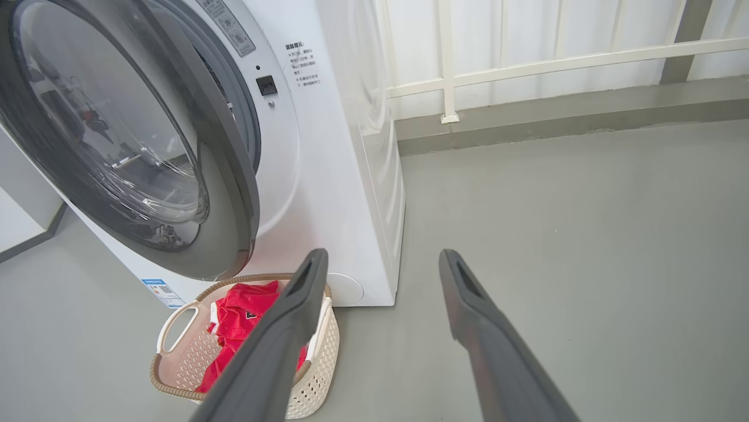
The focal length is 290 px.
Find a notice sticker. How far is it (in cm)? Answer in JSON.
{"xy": [157, 286], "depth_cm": 68.4}
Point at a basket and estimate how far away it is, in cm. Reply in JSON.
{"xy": [180, 364], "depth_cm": 50.9}
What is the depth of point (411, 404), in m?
0.476
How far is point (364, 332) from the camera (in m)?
0.601
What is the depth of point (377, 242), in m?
0.495
